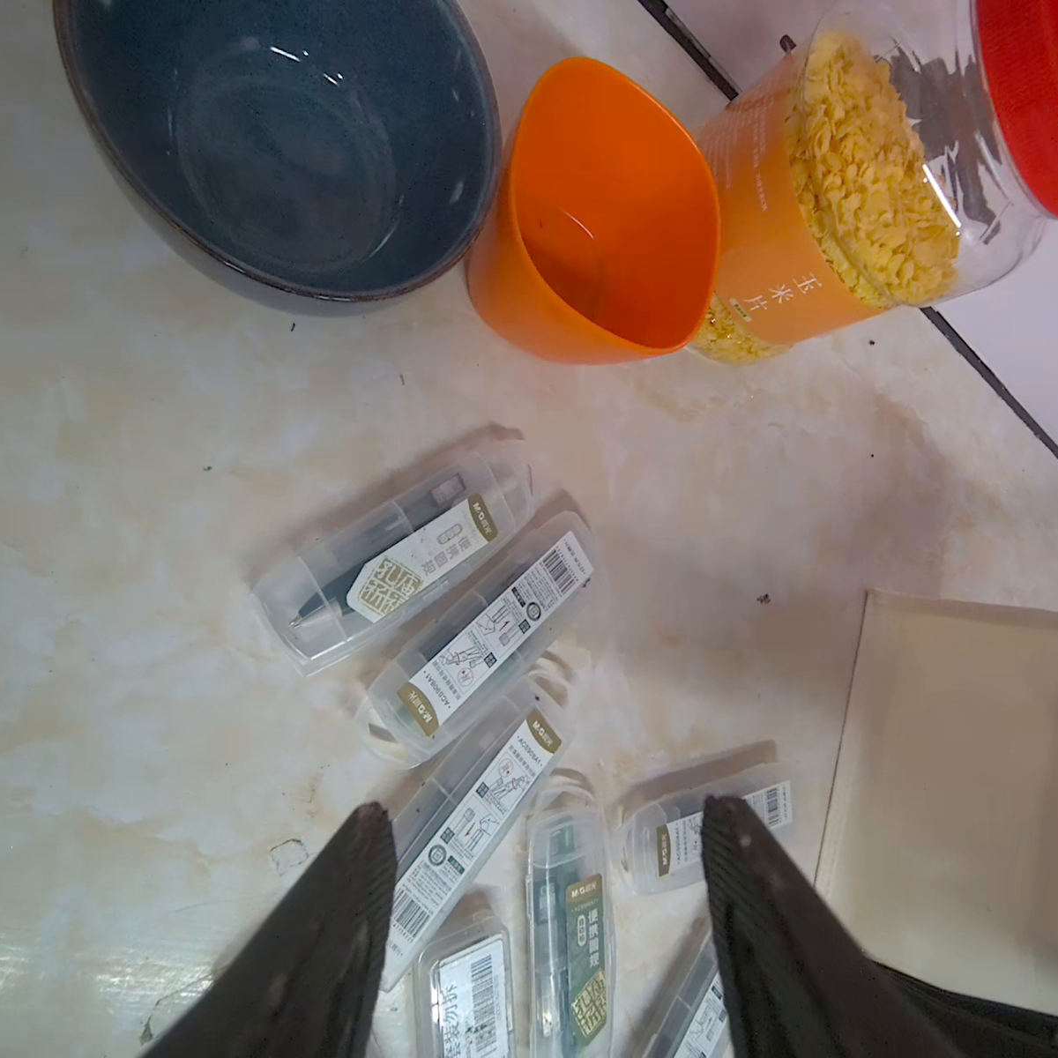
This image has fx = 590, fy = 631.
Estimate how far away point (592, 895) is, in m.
0.296
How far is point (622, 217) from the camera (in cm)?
31.4
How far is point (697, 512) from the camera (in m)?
0.370
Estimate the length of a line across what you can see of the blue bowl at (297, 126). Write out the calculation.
Real size ≈ 12.9 cm
Opposite edges: (106, 157), (499, 157)
Size in the image = 499 - 106 = 393 px
